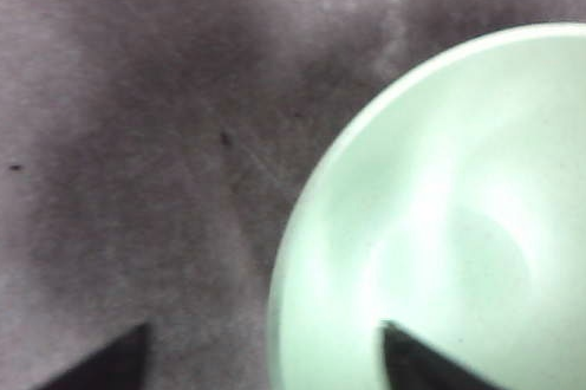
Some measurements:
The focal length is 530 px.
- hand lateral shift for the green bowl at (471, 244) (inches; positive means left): -3.0
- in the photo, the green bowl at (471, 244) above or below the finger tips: above
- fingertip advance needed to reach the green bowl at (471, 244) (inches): 2.8
